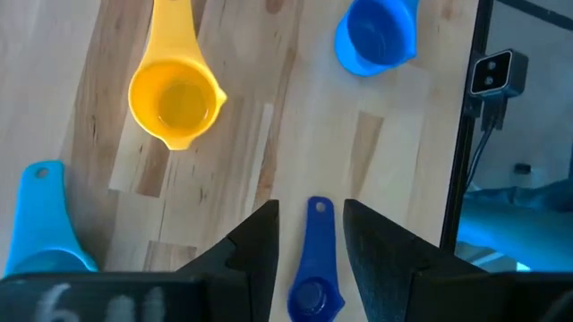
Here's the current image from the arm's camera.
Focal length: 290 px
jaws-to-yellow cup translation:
11.6 cm to the left, 2.1 cm up and 18.1 cm forward
